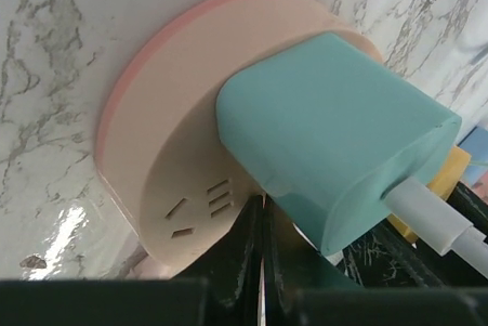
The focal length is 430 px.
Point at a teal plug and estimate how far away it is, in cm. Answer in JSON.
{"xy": [329, 129], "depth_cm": 9.7}
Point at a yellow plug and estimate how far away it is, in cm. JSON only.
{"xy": [461, 158], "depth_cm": 13.8}
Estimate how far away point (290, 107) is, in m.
0.10
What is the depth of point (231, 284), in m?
0.07
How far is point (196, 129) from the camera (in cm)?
11.3
